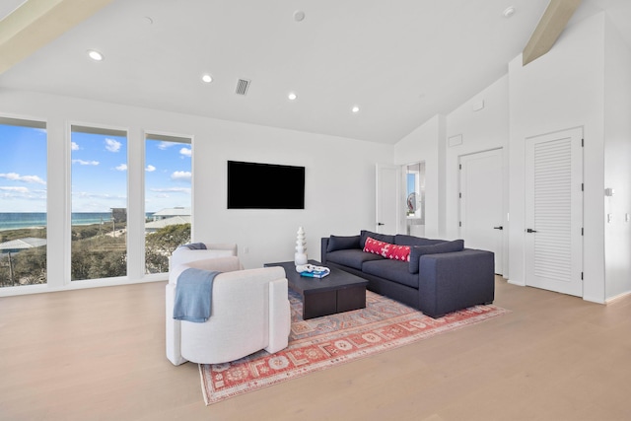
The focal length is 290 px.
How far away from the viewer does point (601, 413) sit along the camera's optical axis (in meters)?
1.67

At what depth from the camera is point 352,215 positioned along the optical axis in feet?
20.7

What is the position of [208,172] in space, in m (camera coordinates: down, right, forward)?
(-0.65, -1.82, 4.95)

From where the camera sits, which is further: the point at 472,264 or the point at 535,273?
the point at 535,273

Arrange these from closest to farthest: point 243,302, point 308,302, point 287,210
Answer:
point 243,302 < point 308,302 < point 287,210

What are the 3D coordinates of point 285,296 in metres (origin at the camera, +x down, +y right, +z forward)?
(0.68, -0.24, 2.31)

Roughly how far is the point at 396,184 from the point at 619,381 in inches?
192

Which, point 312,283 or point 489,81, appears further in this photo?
point 489,81

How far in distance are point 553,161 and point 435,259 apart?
255cm

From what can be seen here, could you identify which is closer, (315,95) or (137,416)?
(137,416)

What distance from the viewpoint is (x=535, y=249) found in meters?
4.20

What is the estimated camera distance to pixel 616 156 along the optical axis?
374 centimetres

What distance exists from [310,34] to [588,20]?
351 cm

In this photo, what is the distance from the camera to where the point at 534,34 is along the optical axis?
396 centimetres

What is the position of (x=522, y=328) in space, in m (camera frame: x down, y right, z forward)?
(1.14, 1.99, 2.81)

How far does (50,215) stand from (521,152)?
681 centimetres

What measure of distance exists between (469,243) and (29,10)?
6538mm

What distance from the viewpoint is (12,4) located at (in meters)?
2.67

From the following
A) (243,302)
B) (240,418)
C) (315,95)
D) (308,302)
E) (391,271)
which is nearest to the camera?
(240,418)

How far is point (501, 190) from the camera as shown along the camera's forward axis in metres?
4.87

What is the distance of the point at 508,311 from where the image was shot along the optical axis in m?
3.29

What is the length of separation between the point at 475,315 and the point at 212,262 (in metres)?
2.81

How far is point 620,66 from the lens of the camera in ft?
12.5
